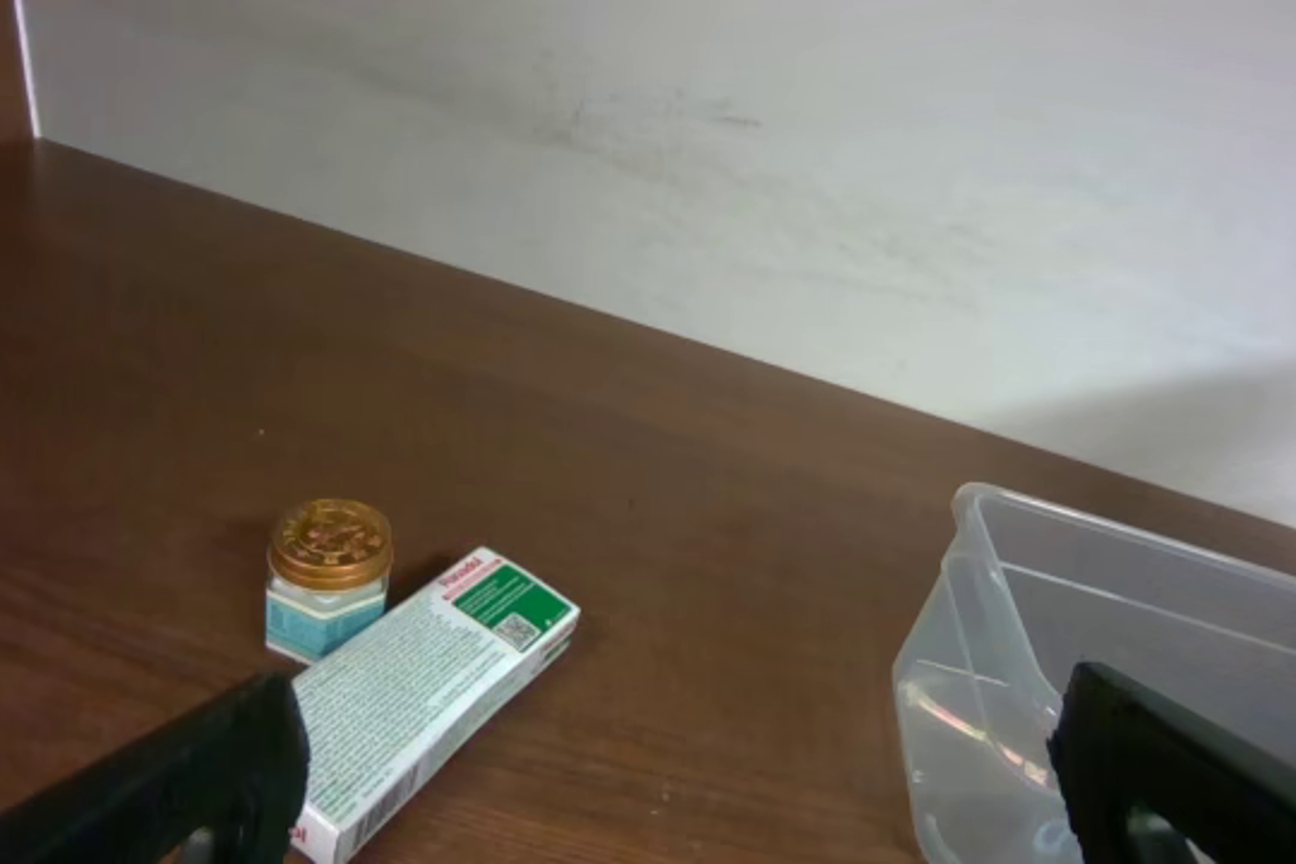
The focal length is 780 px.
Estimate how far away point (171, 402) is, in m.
0.385
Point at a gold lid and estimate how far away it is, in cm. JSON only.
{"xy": [332, 541], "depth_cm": 26.6}
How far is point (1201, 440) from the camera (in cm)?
63.6
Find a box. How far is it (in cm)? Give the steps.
Location: (402, 694)
Edge pixels: (353, 642), (457, 748)
Size in the image = sqrt((457 - 353)^2 + (748 - 642)^2) = 148 px
Real size ≈ 4.9 cm
Depth = focal length * real size / size in the image = 780 * 4.9 / 148 = 25.8 cm
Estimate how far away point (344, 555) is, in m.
0.263
